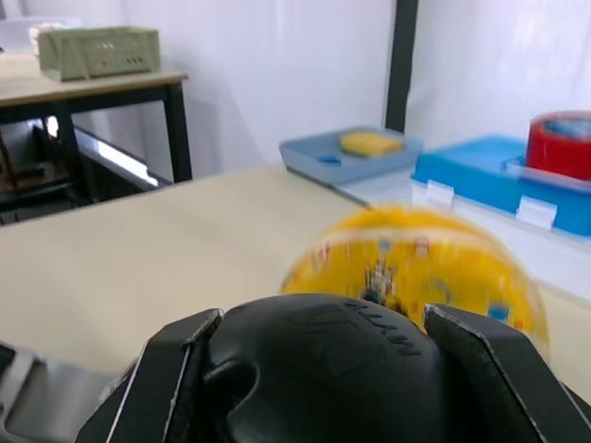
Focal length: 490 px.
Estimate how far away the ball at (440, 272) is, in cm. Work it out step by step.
True size ≈ 12.5 cm
Edge pixels: (320, 241), (540, 298)
Size in the image = √((540 − 320)² + (298 − 241)²) = 227 px
Distance = focal length × true size ÷ size in the image = 490 × 12.5 ÷ 227 = 27.0 cm
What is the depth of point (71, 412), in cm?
26.3
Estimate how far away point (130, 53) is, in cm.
134.4
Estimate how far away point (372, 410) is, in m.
0.065
